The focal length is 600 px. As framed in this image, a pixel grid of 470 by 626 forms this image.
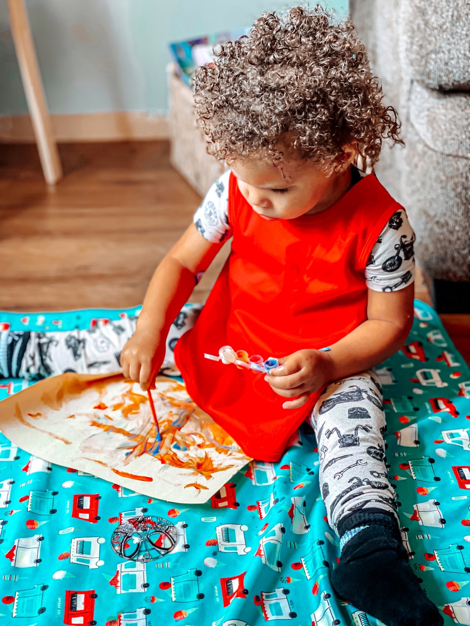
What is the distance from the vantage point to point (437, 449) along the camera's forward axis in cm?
82

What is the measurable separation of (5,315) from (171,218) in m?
0.60

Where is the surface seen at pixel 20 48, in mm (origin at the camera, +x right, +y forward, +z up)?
(-558, 1551, 688)

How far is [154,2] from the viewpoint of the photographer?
5.92 feet

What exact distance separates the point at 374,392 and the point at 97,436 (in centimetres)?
38

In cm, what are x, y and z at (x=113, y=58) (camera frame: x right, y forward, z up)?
(-38, 189, 80)

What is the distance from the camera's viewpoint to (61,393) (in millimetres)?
892

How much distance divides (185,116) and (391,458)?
1155 mm

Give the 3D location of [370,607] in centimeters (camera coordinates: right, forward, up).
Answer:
(14, 60, -30)

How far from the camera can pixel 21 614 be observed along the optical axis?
634mm

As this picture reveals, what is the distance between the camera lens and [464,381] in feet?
3.06

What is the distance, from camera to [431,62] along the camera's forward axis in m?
1.04

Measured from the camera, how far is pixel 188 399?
35.6 inches

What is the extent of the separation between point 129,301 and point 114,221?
0.39 m

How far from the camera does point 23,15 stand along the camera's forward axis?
1.53m

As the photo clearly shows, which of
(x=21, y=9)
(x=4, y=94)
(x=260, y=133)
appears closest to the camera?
(x=260, y=133)

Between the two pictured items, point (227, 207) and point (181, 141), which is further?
point (181, 141)

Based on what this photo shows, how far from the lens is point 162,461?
2.62 ft

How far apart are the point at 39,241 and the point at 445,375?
102 centimetres

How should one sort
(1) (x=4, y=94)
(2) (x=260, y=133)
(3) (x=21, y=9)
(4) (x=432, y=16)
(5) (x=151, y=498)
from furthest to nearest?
(1) (x=4, y=94) > (3) (x=21, y=9) > (4) (x=432, y=16) > (5) (x=151, y=498) > (2) (x=260, y=133)

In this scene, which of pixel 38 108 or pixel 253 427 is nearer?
pixel 253 427

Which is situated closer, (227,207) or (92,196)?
(227,207)

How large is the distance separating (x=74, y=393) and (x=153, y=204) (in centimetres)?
86
